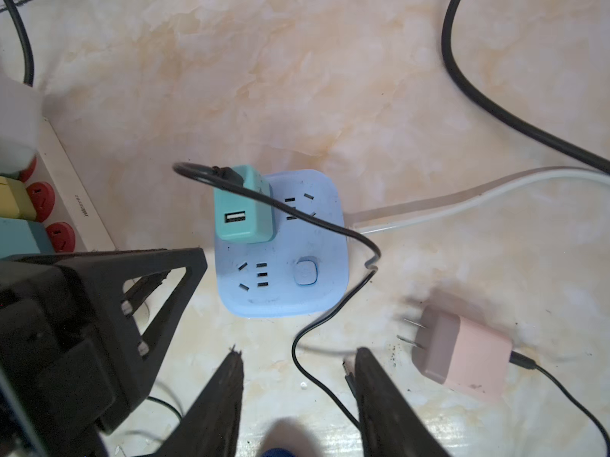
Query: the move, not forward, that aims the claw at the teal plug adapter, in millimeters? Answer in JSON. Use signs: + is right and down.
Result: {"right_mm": -31, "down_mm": -22}
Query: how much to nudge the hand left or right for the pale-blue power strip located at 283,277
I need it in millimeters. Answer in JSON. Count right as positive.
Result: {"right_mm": -12}
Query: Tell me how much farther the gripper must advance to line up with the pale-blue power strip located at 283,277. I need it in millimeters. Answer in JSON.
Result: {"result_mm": 85}
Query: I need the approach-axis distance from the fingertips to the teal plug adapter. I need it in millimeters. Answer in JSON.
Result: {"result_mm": 69}
